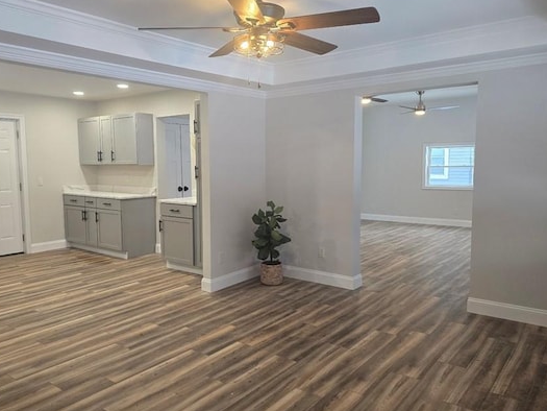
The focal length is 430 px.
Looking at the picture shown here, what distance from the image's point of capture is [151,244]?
22.1ft

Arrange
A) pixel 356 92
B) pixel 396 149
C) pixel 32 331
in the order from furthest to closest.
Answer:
pixel 396 149 > pixel 356 92 > pixel 32 331

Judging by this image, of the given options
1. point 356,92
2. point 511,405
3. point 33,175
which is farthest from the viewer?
point 33,175

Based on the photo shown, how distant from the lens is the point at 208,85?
4.62 meters

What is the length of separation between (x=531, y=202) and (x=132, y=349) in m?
3.65

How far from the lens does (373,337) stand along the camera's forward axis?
3.67m

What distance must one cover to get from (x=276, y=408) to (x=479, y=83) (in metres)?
3.36

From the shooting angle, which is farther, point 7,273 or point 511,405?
point 7,273

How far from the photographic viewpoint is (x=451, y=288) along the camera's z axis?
16.5 feet

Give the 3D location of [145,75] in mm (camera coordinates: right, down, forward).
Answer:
(-1207, -1219, 3946)

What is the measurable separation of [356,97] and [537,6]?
1.88 metres

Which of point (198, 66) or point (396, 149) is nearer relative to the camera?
point (198, 66)

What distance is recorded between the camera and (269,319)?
4018 millimetres

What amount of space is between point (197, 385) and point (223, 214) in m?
2.42

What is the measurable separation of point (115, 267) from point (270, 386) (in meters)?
3.78

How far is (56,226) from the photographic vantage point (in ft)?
23.4

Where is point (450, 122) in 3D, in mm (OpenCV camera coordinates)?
(3819, -1789, 9422)

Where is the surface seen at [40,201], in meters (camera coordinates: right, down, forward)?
(-3.89, -0.06, 6.89)

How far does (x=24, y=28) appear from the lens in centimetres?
279

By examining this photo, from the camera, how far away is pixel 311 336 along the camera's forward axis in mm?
3659

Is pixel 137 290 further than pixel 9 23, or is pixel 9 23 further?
pixel 137 290

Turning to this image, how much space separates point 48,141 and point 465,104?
8.16 metres

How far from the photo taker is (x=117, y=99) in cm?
723
